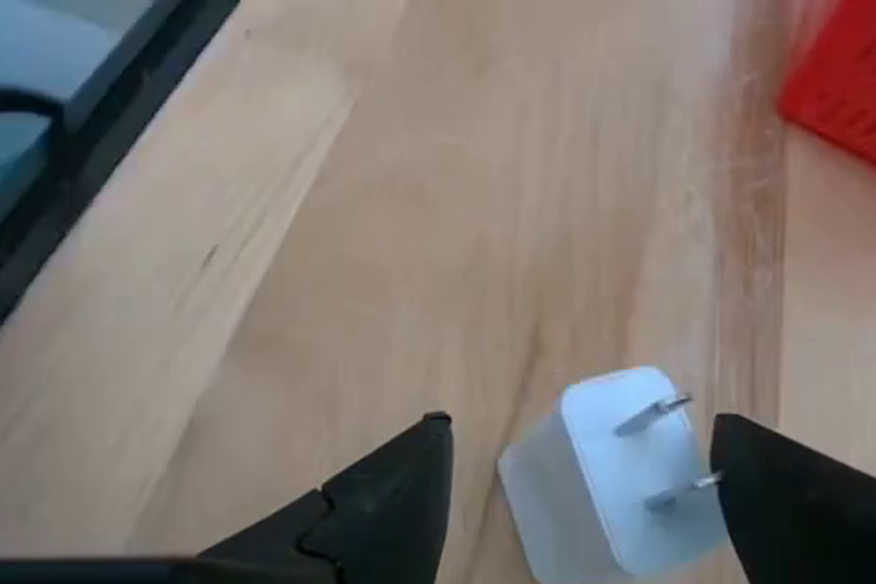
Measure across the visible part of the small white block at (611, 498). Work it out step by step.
True size ≈ 3.2 cm
Edges: (573, 384), (638, 575)
Apparent size = sqrt((638 - 573)^2 + (575 - 384)^2) = 202 px
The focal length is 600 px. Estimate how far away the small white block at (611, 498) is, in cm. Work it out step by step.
Depth = focal length * true size / apparent size = 600 * 3.2 / 202 = 9.5 cm
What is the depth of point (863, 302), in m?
0.185
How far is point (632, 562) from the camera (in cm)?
9.3
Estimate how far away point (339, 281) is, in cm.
14.7
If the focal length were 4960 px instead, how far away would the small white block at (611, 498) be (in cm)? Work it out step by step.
Depth = focal length * true size / apparent size = 4960 * 3.2 / 202 = 78.6 cm
